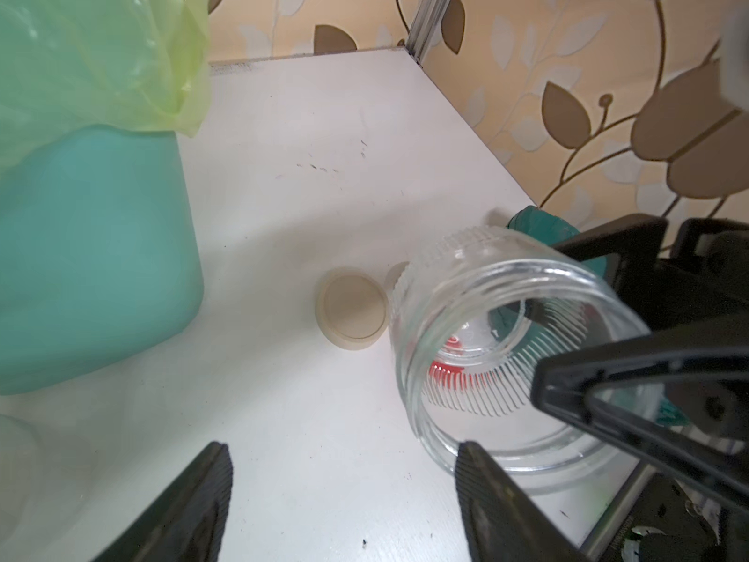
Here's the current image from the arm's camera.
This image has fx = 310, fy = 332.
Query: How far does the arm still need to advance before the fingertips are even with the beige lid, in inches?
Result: roughly 9.0 inches
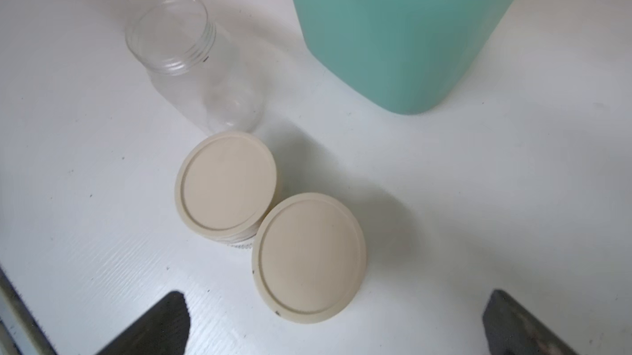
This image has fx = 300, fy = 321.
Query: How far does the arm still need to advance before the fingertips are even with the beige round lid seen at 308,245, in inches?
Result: roughly 3.8 inches
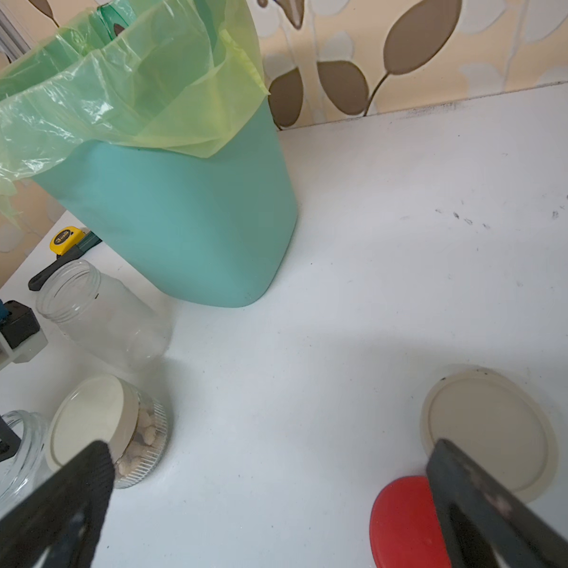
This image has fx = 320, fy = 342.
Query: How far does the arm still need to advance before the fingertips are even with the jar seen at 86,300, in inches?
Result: roughly 7.8 inches
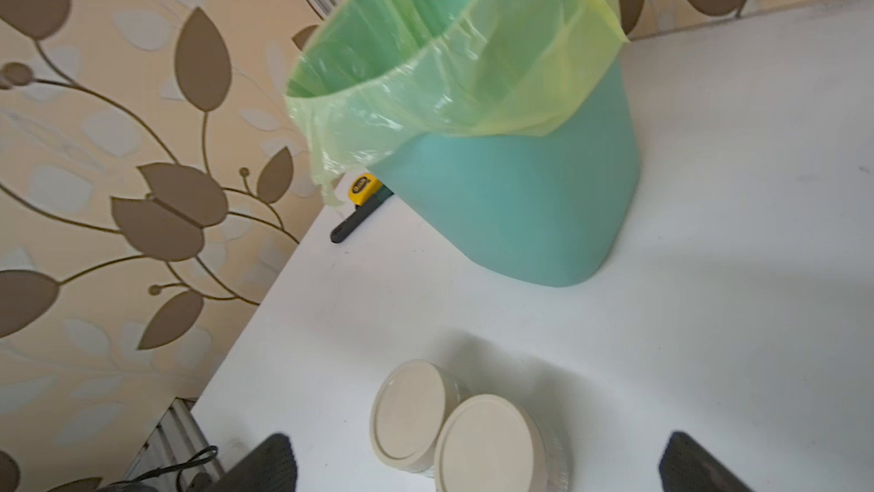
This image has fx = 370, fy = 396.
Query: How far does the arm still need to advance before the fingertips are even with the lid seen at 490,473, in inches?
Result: roughly 4.0 inches
